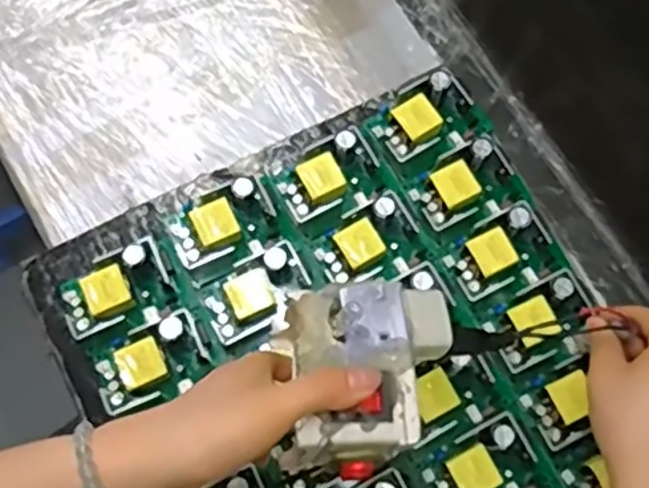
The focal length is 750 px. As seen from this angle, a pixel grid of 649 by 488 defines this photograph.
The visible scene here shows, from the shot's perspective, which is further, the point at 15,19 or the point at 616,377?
the point at 15,19

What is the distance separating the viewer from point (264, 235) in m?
0.555

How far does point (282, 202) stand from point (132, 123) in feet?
0.754

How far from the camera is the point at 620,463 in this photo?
403mm

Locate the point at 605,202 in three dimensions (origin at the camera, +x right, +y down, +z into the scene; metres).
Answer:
(0.264, -0.039, 0.706)

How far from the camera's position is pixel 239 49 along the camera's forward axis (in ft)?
2.399

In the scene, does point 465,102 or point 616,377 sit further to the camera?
point 465,102

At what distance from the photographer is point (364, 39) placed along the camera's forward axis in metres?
0.735

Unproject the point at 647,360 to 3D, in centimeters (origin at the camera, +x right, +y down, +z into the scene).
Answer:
(18.4, 6.6, 43.1)

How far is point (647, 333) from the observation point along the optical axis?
1.466ft

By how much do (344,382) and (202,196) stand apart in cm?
23.8

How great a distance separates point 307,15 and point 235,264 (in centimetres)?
31.5

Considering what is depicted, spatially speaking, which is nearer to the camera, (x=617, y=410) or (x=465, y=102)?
(x=617, y=410)

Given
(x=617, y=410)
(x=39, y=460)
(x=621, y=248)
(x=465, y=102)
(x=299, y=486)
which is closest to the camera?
(x=39, y=460)

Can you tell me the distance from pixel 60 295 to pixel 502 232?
321 mm

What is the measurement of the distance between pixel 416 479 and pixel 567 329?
15.0 cm

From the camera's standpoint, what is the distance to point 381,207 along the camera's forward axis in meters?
0.535

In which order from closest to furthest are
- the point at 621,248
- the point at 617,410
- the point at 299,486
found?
the point at 617,410 < the point at 299,486 < the point at 621,248

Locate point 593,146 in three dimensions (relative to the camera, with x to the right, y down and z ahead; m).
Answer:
(0.257, -0.093, 0.717)

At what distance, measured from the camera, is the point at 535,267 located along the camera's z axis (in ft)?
1.823

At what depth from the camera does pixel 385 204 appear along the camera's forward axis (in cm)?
53.6

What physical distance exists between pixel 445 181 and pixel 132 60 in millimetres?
351

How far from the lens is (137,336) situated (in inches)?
20.52
